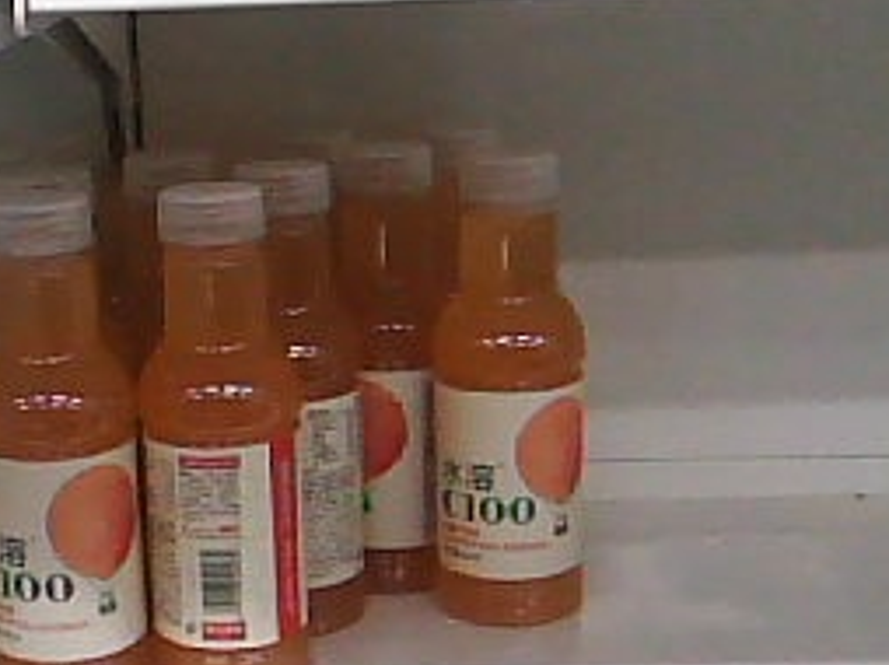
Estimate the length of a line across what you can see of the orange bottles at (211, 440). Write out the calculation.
Physical size ≈ 5.9 cm
Opposite edges: (140, 444), (297, 436)
Size in the image = √((297 − 140)² + (444 − 436)²) = 157 px
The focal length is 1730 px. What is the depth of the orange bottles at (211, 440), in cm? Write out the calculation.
Distance = focal length × physical size ÷ size in the image = 1730 × 5.9 ÷ 157 = 65.0 cm
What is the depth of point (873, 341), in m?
0.86
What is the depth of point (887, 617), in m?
0.73
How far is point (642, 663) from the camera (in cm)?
70.0
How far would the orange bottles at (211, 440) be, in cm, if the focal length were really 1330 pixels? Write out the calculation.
Distance = focal length × physical size ÷ size in the image = 1330 × 5.9 ÷ 157 = 50.0 cm
